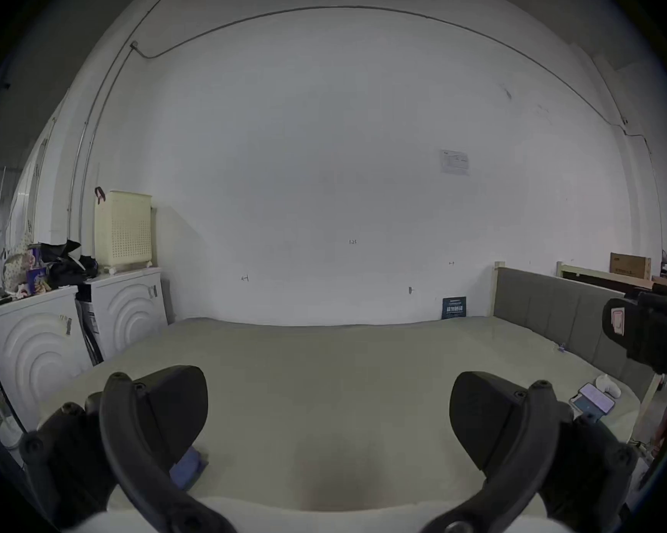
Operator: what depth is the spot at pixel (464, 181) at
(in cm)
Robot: Roughly 114.2 cm from the viewpoint.
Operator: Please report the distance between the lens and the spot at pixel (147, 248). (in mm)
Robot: Around 1108 mm.
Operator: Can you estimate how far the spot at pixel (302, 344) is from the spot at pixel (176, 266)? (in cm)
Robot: Roughly 104.2 cm.
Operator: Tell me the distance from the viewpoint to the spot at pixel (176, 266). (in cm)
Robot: The spot at pixel (176, 266) sits about 124.2 cm away.
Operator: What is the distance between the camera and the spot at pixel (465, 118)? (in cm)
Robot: It's about 109.3 cm away.
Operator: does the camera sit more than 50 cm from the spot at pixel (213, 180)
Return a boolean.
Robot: True
